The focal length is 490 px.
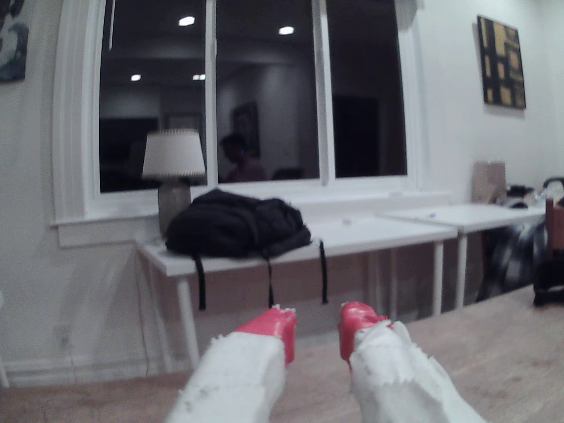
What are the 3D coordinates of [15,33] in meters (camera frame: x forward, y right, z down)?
(1.296, -0.925, -0.621)

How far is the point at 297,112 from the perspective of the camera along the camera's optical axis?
1790mm

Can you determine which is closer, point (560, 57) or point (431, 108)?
point (431, 108)

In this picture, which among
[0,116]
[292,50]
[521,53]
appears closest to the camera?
[0,116]

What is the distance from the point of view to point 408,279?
82.46 inches

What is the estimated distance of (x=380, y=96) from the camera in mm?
1924

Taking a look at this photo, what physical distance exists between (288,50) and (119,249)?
955 mm

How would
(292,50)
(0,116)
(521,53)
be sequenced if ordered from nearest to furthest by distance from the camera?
(0,116)
(292,50)
(521,53)

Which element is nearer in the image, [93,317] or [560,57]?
[93,317]

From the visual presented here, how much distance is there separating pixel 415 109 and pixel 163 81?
1.033m

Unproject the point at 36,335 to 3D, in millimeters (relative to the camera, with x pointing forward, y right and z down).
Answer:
(1423, -861, 426)

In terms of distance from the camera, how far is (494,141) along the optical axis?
7.010 ft

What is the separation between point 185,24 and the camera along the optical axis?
1579 mm

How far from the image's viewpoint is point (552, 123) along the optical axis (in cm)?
235.6

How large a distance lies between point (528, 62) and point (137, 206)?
213.2 cm

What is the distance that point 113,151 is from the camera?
1520mm

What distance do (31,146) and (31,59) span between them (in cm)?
30.2

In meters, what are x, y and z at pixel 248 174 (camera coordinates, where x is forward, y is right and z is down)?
(1.733, -0.119, -0.133)

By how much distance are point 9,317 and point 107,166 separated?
0.642 meters

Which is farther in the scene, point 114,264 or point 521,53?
point 521,53

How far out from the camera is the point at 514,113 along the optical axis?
7.201 ft

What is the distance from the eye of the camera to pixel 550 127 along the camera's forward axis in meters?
2.345

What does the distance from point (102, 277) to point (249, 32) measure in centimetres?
102.4
